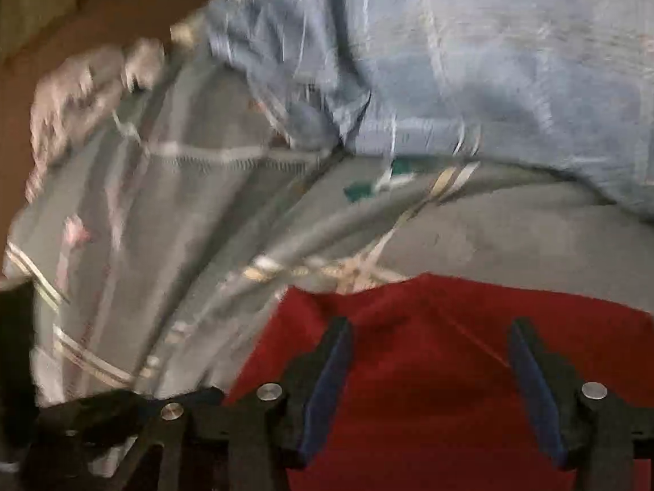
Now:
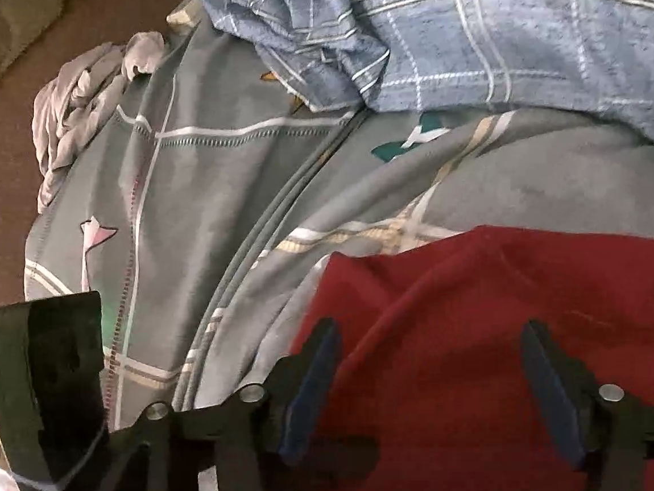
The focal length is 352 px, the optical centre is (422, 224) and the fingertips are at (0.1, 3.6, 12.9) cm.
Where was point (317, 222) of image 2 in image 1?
[281, 254]
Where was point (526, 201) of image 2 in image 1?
[478, 253]
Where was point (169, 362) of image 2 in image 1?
[132, 366]
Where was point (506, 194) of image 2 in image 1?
[460, 246]
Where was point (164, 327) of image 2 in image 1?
[130, 332]
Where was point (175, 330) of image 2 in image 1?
[140, 336]
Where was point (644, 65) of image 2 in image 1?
[608, 124]
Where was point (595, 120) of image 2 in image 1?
[556, 178]
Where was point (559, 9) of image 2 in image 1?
[528, 65]
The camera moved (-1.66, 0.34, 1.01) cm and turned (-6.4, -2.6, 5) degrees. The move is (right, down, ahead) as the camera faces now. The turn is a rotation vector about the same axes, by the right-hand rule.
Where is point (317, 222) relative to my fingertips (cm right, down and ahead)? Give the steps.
In image 1: (281, 254)
Lens distortion: too large to triangulate
Depth by eye ≈ 21.5 cm
Right of the camera ≈ -6.7 cm
Down from the camera ≈ -0.1 cm
Offset = (right, down, depth) − fingertips = (-6.7, -0.1, 21.5) − (0.1, 3.6, 12.9) = (-6.8, -3.7, 8.6) cm
Between the fingers? no
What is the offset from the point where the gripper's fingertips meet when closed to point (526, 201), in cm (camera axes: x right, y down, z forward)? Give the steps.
In image 1: (478, 253)
Lens distortion: too large to triangulate
Depth by eye ≈ 18.2 cm
Right of the camera ≈ 5.5 cm
Down from the camera ≈ -1.3 cm
Offset = (right, down, depth) − fingertips = (5.5, -1.3, 18.2) − (0.1, 3.6, 12.9) = (5.4, -4.9, 5.3) cm
Between the fingers? no
